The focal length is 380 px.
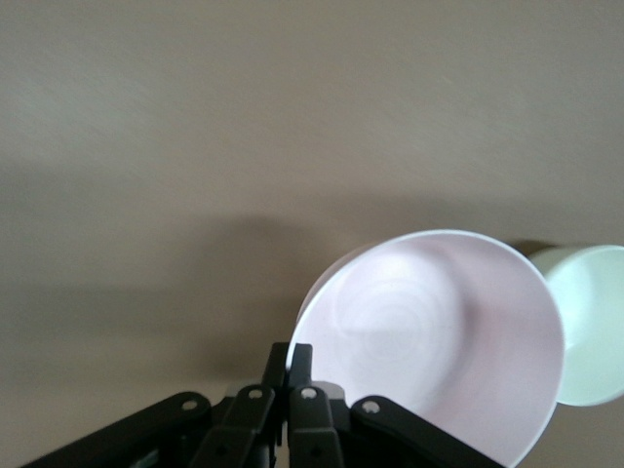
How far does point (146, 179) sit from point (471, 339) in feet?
0.702

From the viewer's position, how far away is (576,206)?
0.286 m

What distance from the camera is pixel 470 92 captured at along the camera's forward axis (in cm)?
26.1

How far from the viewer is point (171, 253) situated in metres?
0.252

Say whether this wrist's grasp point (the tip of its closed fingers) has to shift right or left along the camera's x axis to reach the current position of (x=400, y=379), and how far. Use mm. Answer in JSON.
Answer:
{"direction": "right", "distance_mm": 55}

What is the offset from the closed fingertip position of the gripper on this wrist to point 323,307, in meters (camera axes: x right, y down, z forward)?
(0.014, -0.029, 0.018)

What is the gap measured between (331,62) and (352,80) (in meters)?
0.017

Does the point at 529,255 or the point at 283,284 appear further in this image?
the point at 529,255

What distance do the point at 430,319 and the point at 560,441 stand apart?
0.769 feet

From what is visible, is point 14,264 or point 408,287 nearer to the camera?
point 408,287

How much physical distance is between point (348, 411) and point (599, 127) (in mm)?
289

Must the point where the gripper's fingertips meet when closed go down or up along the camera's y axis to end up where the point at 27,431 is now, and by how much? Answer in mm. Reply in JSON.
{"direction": "down", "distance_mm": 72}

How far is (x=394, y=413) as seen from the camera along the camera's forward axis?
109 millimetres

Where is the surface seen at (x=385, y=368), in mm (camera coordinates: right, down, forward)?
(36, 67, 194)

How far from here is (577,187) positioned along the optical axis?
0.284m

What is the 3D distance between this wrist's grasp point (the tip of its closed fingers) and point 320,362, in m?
0.022

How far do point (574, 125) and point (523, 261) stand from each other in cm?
17.5

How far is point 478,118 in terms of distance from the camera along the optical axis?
0.869 feet

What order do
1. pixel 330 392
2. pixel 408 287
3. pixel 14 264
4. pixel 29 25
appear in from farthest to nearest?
pixel 14 264 → pixel 29 25 → pixel 408 287 → pixel 330 392

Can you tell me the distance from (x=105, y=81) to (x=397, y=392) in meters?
0.246

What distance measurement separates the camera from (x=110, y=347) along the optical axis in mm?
258

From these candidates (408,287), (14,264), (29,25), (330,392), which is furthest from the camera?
(14,264)

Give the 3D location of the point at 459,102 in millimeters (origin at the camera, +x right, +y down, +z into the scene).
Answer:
(100, -94, 261)

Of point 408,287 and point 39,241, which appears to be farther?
point 39,241

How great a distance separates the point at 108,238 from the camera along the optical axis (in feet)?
0.801

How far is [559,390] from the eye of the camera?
16.8 centimetres

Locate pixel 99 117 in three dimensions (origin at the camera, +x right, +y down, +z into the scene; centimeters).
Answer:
(-13.2, -7.4, 23.0)
